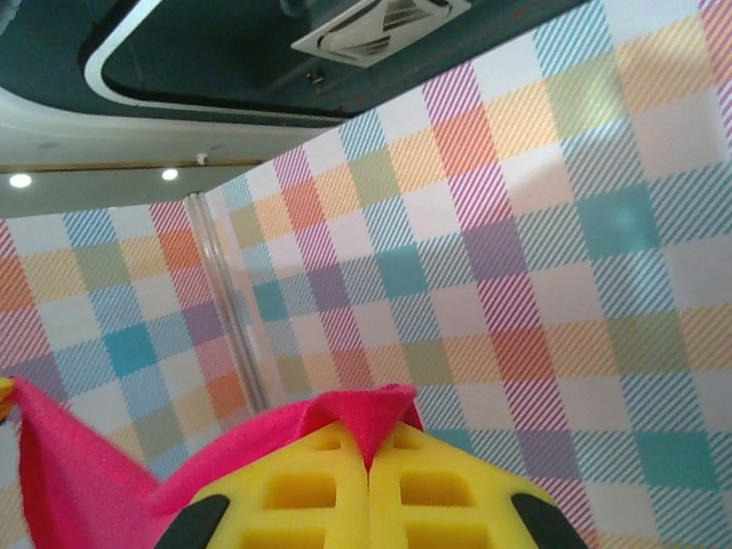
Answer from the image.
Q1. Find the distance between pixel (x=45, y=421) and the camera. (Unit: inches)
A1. 16.3 inches

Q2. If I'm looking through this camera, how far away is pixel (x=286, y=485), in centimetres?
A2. 7.1 centimetres

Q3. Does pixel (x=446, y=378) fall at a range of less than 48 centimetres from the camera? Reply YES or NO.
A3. NO

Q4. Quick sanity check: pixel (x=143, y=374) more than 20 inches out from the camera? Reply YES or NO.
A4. YES

